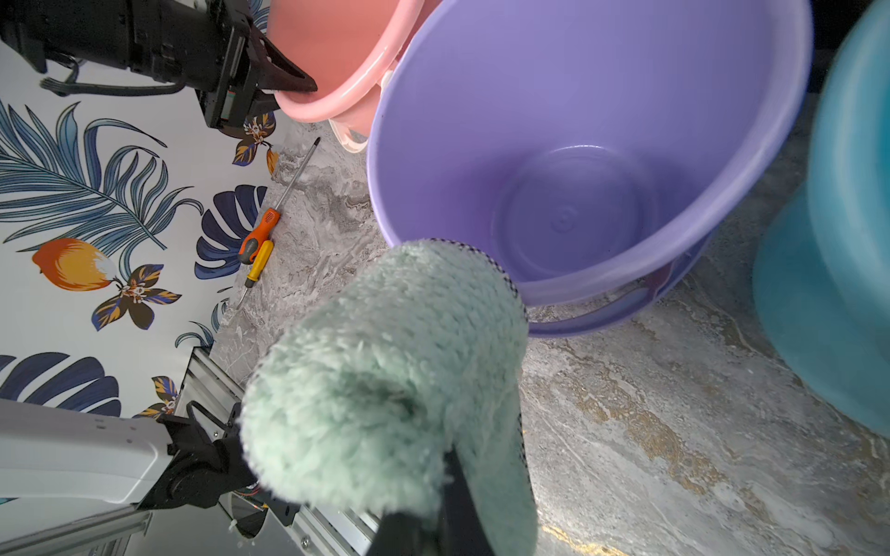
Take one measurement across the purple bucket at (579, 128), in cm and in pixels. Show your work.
True span ≈ 18.0 cm
Edge pixels: (368, 168), (765, 168)
Apparent span = 765 − 368 = 397 px
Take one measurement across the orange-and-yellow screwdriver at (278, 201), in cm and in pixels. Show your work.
True span ≈ 25.7 cm
Edge pixels: (242, 262), (318, 137)
Apparent span = √((318 − 242)² + (262 − 137)²) = 146 px
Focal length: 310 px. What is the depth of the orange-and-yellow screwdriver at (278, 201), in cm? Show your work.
Depth = focal length × true span ÷ apparent span = 310 × 25.7 ÷ 146 = 54.6 cm
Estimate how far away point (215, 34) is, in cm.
28.2
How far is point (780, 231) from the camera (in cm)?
20.5
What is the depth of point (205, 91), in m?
0.302
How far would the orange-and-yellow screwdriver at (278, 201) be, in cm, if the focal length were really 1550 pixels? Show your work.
Depth = focal length × true span ÷ apparent span = 1550 × 25.7 ÷ 146 = 272.8 cm
